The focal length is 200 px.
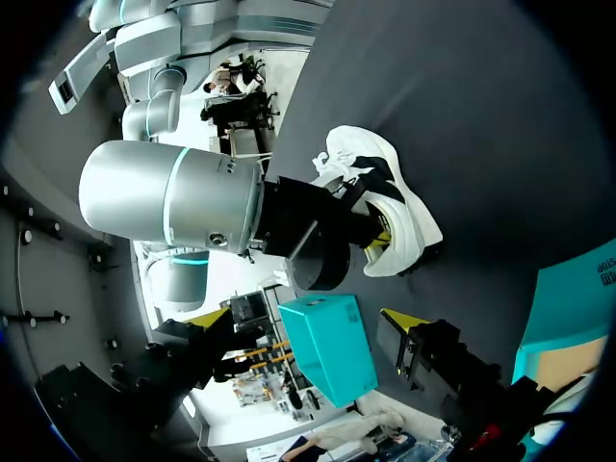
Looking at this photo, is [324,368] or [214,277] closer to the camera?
[324,368]

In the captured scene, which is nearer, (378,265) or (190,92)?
(378,265)

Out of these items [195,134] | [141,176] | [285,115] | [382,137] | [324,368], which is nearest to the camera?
[141,176]

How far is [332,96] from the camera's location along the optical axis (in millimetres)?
393

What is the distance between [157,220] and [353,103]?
39.3cm

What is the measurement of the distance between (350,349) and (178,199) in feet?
1.626

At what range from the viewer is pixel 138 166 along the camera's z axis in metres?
0.117

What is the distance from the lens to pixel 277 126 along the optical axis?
9.523ft

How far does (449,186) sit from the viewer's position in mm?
217

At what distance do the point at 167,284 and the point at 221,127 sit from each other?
151.85 inches

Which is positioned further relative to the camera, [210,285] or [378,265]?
[210,285]

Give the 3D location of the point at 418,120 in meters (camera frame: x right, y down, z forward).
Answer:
(0.163, -0.168, 0.229)

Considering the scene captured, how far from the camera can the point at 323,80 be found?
0.400 meters

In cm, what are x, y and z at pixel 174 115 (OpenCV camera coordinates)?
(-37.5, -34.4, 41.3)

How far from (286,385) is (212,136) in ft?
15.260

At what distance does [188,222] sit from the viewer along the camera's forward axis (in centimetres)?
14.5

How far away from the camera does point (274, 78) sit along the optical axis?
2.634m

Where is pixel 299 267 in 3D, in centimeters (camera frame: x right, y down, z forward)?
(-0.7, 3.2, 20.6)

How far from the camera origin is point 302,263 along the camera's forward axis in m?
0.202

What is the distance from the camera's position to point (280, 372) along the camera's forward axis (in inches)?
102.88

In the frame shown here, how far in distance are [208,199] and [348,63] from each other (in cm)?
40.6

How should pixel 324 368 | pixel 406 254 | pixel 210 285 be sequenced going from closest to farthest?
pixel 406 254 < pixel 324 368 < pixel 210 285

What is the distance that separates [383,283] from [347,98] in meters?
0.393
